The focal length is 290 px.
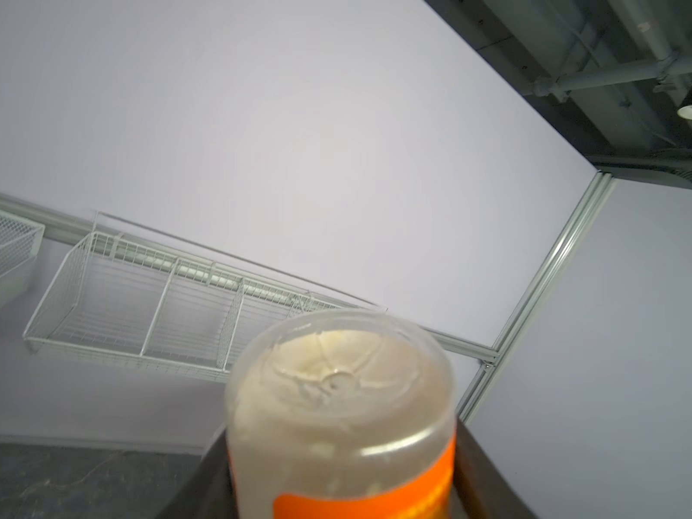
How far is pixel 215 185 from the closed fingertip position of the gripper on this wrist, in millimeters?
484

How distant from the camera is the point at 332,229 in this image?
1.928 feet

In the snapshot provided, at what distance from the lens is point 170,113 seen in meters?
0.439

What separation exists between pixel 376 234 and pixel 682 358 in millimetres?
644

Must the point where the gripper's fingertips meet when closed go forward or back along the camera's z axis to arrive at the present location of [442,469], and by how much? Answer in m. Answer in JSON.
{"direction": "back", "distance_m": 0.025}

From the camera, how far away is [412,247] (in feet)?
2.183

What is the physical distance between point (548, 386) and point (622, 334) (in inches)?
7.97

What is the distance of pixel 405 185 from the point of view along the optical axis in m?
0.609

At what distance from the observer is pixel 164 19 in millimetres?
403

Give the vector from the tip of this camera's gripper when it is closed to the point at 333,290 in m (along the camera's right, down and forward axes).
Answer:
(-0.025, 0.014, 0.541)

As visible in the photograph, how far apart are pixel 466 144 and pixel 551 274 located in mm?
451

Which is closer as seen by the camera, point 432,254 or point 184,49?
point 184,49

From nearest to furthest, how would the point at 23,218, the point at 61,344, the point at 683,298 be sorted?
the point at 61,344 → the point at 23,218 → the point at 683,298

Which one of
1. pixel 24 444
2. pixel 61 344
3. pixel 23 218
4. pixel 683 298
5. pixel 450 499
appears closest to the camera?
pixel 450 499

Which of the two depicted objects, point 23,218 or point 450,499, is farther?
point 23,218

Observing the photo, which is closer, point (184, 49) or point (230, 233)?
point (184, 49)

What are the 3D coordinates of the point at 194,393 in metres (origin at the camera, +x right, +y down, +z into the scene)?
(-0.317, 0.263, 0.608)

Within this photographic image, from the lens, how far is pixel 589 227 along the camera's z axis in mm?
790

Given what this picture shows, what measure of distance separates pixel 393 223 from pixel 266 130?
0.305 m

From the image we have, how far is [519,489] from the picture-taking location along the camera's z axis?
760mm

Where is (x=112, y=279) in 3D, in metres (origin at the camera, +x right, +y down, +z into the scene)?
(-0.394, 0.031, 0.483)

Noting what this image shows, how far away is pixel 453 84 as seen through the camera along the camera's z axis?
0.574 m

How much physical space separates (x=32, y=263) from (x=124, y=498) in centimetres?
39.9

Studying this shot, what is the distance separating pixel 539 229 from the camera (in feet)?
2.559

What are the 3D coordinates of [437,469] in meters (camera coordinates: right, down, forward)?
(0.021, 0.045, 0.068)

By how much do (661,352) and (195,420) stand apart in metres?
0.986

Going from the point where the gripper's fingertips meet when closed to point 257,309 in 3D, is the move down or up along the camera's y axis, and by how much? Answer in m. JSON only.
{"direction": "down", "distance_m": 0.045}
